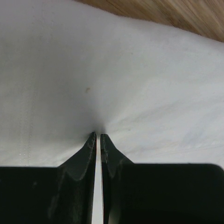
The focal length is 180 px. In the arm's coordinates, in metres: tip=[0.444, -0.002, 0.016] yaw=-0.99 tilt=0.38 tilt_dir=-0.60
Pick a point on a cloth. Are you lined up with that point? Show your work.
Cloth: pixel (116, 70)
Going straight down, the gripper lands at: (98, 135)
Gap right in the image ≈ 0.011 m
Gap up in the image ≈ 0.057 m
Image right, in the arm's axes = (cos(yaw), sin(yaw)) = (cos(-0.99), sin(-0.99)) = (0.549, -0.836)
Image up, in the arm's axes = (-sin(yaw), cos(yaw)) = (0.836, 0.549)
Move = gap right × image right + gap up × image up = 0.011 × (0.549, -0.836) + 0.057 × (0.836, 0.549) = (0.054, 0.022) m
New position = tip + move = (0.444, -0.002) + (0.054, 0.022) = (0.498, 0.020) m
Length of the move = √(0.054² + 0.022²) = 0.058 m
Lined up (within 0.02 m)? 0.058 ≥ 0.02, so no
